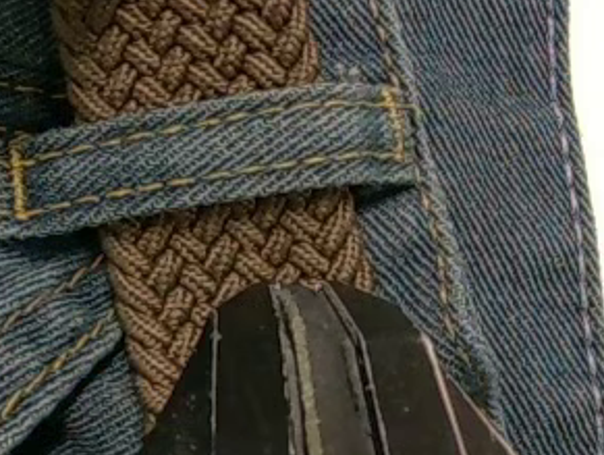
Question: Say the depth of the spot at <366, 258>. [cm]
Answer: 9.9 centimeters.

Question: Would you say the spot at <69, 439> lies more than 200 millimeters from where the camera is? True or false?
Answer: False.

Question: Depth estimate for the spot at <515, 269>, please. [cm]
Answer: 10.5 centimeters.

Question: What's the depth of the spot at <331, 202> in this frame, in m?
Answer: 0.097 meters.

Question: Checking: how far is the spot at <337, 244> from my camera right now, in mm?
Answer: 97 millimeters.

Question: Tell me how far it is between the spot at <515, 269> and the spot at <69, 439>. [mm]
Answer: 59 millimeters.

